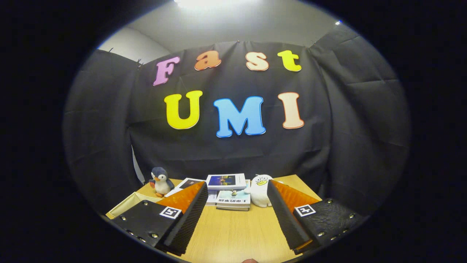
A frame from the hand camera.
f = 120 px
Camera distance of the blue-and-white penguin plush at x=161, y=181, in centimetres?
Its depth is about 56.9 centimetres.
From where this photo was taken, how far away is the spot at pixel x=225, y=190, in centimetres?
The camera is 60.1 centimetres from the spot at pixel x=225, y=190.
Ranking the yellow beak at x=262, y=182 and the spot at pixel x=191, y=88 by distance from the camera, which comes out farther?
The more distant is the spot at pixel x=191, y=88.
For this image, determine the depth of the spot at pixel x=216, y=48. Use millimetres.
I'd say 792 millimetres.
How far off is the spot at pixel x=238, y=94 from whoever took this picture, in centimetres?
That's 84.7 centimetres.
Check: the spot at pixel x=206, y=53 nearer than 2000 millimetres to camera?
Yes.
